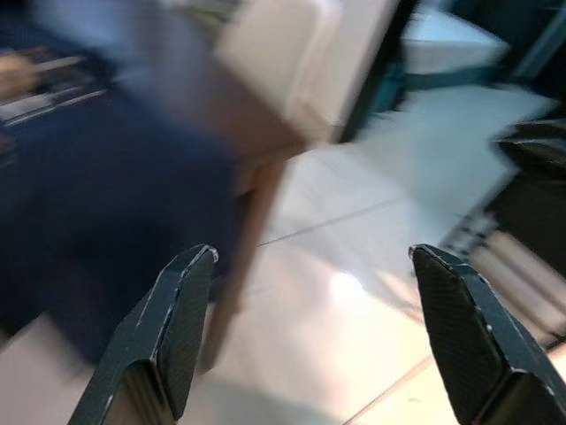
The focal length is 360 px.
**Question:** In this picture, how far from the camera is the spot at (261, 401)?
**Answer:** 0.874m.

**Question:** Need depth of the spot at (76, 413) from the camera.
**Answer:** 0.065m.

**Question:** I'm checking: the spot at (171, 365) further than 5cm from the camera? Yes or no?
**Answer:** Yes.

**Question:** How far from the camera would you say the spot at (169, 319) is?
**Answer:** 0.075m.

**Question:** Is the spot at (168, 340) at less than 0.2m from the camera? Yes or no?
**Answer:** Yes.

